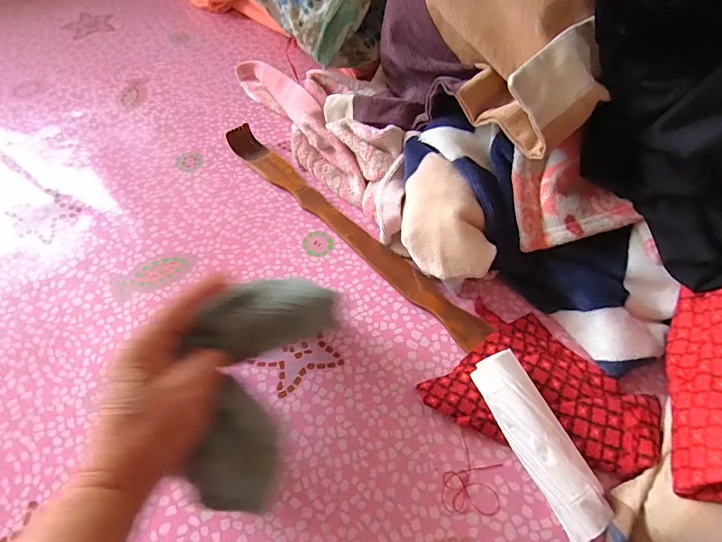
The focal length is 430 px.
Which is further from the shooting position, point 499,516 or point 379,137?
point 379,137

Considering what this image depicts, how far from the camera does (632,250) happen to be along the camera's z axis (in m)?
0.381

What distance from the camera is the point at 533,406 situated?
31.4 cm

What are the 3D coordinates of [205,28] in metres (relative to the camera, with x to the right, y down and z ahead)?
(-0.248, -0.385, 0.683)

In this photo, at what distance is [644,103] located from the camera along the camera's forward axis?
0.317 metres

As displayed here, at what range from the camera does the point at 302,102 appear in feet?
1.693

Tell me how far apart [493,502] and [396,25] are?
17.84 inches

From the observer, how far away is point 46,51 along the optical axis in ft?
2.071

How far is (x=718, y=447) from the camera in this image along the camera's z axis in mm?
262

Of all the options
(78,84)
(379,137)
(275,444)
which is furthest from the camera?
(78,84)

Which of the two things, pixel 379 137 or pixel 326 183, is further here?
pixel 326 183

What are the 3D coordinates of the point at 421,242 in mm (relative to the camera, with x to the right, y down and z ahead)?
(54, -25, 384)

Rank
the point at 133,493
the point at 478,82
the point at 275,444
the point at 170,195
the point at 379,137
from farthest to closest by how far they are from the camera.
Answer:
the point at 170,195
the point at 379,137
the point at 478,82
the point at 275,444
the point at 133,493

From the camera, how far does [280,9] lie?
505 millimetres

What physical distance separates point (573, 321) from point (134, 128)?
55.1cm

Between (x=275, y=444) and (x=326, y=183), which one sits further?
(x=326, y=183)

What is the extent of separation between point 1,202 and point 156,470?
1.381 feet

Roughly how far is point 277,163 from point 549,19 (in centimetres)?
30.7

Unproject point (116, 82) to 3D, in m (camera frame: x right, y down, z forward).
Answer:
(-0.339, -0.261, 0.596)

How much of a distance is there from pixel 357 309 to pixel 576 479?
0.218 metres

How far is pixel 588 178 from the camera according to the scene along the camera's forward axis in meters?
0.394

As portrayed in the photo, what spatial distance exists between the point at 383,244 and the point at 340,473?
217 millimetres

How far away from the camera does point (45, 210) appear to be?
46.6 centimetres
